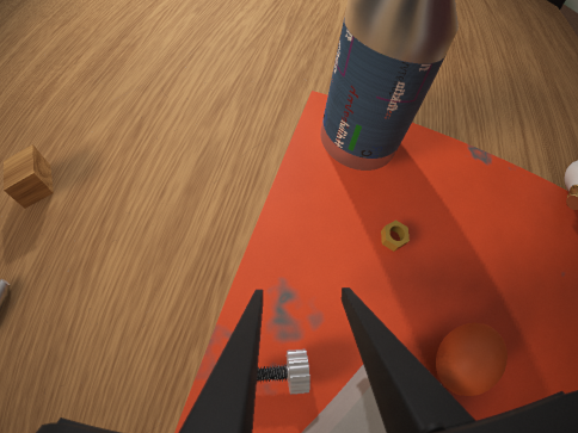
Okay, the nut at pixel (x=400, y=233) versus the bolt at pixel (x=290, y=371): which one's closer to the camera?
the bolt
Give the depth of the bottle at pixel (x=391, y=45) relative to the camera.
roughly 13.6 cm
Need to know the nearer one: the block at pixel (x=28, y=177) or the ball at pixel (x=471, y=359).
the ball
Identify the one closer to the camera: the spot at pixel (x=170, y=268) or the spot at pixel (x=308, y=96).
the spot at pixel (x=170, y=268)
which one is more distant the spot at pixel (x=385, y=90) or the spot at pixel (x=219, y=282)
the spot at pixel (x=219, y=282)
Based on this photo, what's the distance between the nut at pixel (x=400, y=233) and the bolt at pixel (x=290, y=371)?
roughly 11.3 cm
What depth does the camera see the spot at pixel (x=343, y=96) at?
roughly 18.3 cm
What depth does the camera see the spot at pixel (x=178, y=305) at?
roughly 18.3 cm
